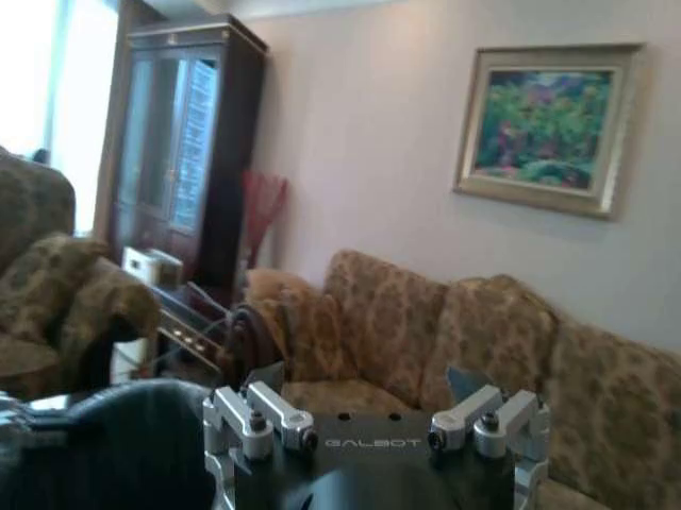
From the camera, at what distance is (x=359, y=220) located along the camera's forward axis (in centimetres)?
247.8

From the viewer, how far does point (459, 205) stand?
212.7 centimetres

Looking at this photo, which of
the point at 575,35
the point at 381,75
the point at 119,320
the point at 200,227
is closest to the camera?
the point at 119,320

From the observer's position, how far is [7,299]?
1.401 m

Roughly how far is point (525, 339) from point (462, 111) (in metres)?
1.110

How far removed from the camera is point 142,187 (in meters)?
3.308

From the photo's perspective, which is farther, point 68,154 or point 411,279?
point 68,154

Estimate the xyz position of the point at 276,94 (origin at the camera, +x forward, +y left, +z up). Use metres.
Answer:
(2.985, 0.582, 1.077)

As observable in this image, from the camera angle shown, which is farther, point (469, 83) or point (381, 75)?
point (381, 75)

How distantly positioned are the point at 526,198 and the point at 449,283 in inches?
21.88

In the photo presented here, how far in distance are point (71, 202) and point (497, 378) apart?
226.5 centimetres

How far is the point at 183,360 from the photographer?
212.0 centimetres

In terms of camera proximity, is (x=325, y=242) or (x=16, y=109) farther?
(x=16, y=109)

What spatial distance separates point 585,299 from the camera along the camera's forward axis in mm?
1762

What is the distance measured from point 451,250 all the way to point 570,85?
35.55 inches

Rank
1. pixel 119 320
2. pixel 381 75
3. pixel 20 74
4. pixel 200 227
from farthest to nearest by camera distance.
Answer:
pixel 20 74 > pixel 200 227 > pixel 381 75 > pixel 119 320

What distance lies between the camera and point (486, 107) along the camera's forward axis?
2047 mm

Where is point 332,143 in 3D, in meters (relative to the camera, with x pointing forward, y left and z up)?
(2.638, 0.084, 0.664)

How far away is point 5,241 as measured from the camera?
157.9cm

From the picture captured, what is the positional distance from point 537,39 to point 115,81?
3.816 metres

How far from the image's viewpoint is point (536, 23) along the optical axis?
195.5 centimetres

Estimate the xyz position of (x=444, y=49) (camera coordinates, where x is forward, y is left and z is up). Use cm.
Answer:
(222.0, -64.9, 102.0)

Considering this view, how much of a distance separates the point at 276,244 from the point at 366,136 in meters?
0.997
